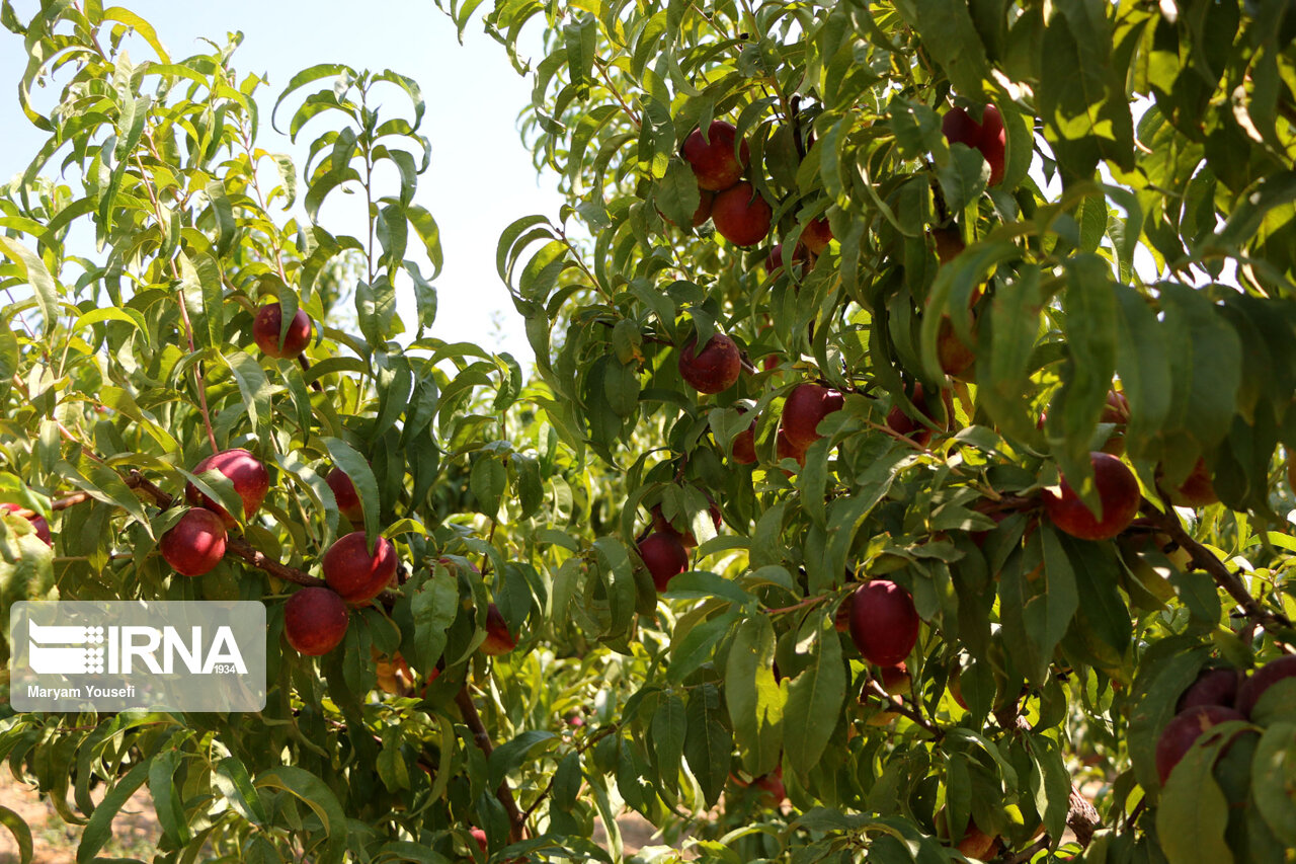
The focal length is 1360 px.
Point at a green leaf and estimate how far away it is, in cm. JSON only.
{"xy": [1085, 361], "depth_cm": 78.8}
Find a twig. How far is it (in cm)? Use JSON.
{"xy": [487, 750], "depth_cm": 162.5}
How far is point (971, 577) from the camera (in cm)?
107.1
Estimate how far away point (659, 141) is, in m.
1.356
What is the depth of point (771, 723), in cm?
102.1
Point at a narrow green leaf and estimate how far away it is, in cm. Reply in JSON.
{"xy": [815, 699], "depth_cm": 100.9}
